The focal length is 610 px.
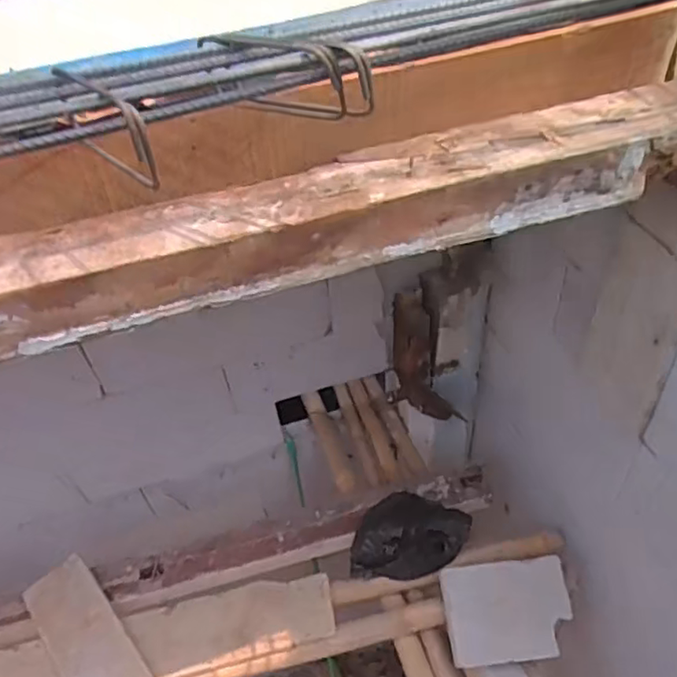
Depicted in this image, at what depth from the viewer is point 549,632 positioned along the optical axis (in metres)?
1.294

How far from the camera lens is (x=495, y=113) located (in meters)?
0.729

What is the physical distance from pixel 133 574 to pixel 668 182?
4.659ft

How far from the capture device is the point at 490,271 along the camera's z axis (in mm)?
1449

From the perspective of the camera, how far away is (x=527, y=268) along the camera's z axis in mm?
1255

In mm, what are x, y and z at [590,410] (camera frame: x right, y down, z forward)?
(504, 144, 1222)

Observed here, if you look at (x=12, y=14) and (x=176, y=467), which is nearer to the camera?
(x=12, y=14)

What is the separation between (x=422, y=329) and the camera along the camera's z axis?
1536mm

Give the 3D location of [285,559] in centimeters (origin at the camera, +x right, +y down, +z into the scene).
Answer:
(-13.1, 54.4, 150.2)

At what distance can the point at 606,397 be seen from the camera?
1.144 meters

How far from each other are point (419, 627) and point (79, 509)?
3.285 feet

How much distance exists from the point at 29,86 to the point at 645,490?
1139mm

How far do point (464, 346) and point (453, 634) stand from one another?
68.8cm

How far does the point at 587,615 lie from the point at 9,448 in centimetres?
153.8

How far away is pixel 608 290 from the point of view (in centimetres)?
102.8

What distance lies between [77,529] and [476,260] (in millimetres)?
1343

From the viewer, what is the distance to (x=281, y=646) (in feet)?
4.400

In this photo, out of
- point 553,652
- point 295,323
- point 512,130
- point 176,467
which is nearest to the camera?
point 512,130

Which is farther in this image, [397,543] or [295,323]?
[295,323]

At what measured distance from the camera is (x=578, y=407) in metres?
1.259

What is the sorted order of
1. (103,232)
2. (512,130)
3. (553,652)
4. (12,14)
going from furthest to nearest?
(553,652)
(12,14)
(512,130)
(103,232)

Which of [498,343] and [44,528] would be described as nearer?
[498,343]

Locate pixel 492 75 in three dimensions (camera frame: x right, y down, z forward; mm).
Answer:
(176, -301, 698)
